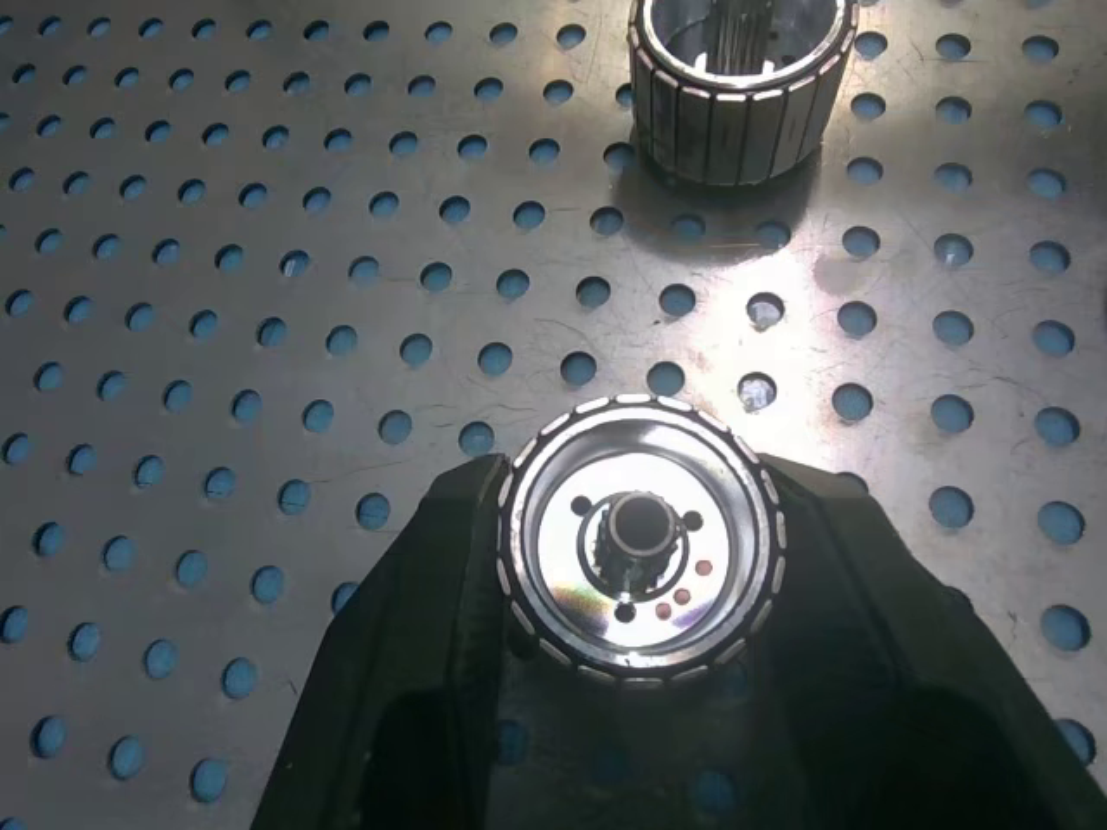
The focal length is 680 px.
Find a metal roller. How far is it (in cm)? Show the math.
Pixel: (739, 56)
Opposite edges: (635, 92), (836, 92)
Size in the image = 836 − 635 = 201 px
Physical size ≈ 3.3 cm
Depth = focal length × physical size / size in the image = 680 × 3.3 / 201 = 11.2 cm
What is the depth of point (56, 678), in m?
0.116
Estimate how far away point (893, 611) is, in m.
0.067
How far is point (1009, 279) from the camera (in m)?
0.114
